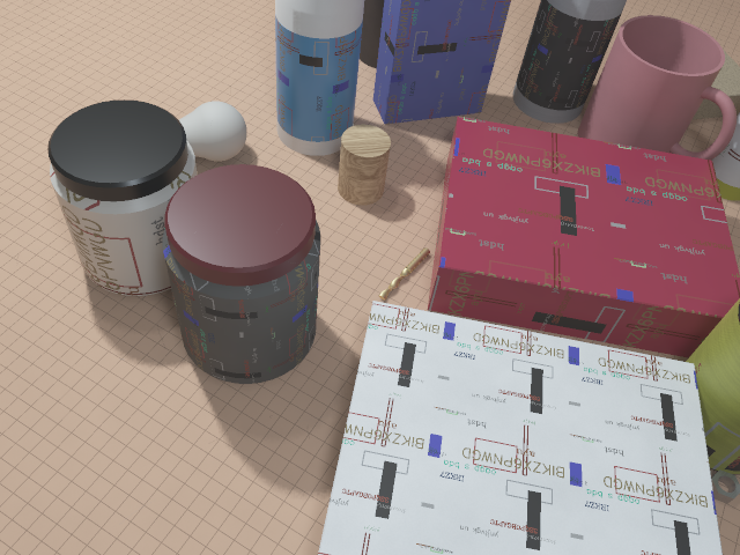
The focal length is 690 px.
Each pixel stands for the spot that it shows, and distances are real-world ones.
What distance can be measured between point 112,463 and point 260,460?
85 millimetres

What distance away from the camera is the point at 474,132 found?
0.540 metres

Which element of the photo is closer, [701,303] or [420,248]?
[701,303]

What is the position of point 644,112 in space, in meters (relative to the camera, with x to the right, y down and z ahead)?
(0.221, -0.133, 0.555)

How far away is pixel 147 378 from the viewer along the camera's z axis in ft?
1.429

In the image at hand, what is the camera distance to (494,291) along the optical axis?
462mm

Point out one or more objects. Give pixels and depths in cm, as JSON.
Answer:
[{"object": "cylinder", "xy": [363, 164], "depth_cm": 51.5}, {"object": "mug", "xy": [656, 94], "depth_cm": 54.0}, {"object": "bulb", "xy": [215, 131], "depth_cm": 53.0}, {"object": "nut", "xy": [729, 483], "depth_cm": 42.3}]

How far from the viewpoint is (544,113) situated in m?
0.632

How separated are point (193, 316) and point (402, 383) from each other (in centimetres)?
12.4

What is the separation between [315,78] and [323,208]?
0.099 m

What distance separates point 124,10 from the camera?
68.8 centimetres

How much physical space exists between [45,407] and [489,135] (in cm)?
36.8

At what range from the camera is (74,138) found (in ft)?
1.356

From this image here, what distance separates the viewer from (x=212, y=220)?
0.371m

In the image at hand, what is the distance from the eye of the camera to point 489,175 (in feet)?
1.675

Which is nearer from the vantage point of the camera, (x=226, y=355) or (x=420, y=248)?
(x=226, y=355)

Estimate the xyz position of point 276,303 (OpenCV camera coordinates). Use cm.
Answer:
(-5.1, 1.4, 37.7)

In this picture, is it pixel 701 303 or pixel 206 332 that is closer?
pixel 206 332
